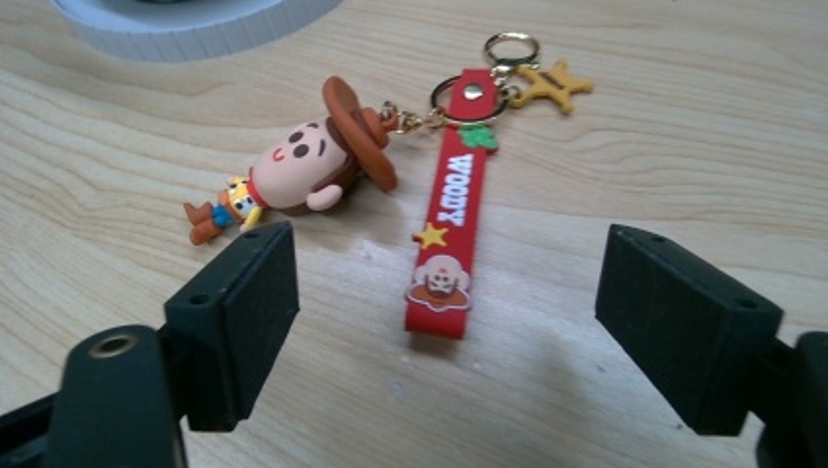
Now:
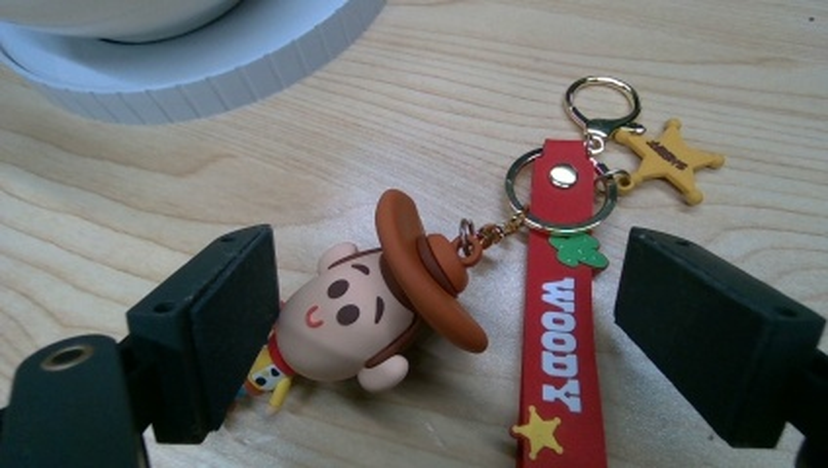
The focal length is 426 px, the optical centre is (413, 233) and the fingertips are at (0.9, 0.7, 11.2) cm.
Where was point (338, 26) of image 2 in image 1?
out of view
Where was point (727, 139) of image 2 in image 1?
[600, 74]
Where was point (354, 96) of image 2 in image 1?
[328, 45]
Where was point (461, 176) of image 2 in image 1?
[401, 96]
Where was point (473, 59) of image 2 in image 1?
[420, 21]
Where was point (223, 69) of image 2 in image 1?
[229, 18]
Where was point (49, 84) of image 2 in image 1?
[96, 27]
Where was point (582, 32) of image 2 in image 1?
[505, 4]
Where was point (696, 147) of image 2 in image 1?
[576, 79]
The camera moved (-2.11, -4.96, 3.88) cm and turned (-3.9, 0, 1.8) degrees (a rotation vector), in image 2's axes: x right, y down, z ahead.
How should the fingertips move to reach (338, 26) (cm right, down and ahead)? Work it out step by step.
In image 1: out of view, so can't triangulate
Estimated depth ≈ 15.0 cm
Right of the camera = (x - centre x) · depth / focal length = (338 - 413) · 15.0 / 426 = -2.6 cm
Down from the camera = (y - centre y) · depth / focal length = (26 - 233) · 15.0 / 426 = -7.3 cm
Offset = (right, down, depth) - fingertips = (-2.6, -7.3, 15.0) - (0.9, 0.7, 11.2) = (-3.5, -8.0, 3.8) cm
Between the fingers? no
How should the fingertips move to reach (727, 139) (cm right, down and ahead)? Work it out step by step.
In image 1: (600, 74)
Lens distortion: small
Corrected for the turn = (600, 74) rotated by (3.9, 0, -1.8) degrees = (600, 34)
Shift in x = 600 - 727 = -127 px
Pixels from centre = 600 - 413 = 187 px
Depth = (focal length · move right - pixels from centre · move ahead) / shift = (426 · (-2.11) - 187 · 3.88) / (-127) = (-898.86 - 725.56) / (-127) = -1624.42 / (-127) = 12.8 cm
Right of the camera ≈ 9.6 cm
Down from the camera ≈ -2.9 cm
Offset = (right, down, depth) - fingertips = (9.6, -2.9, 12.8) - (0.9, 0.7, 11.2) = (8.7, -3.6, 1.6) cm
Between the fingers? no
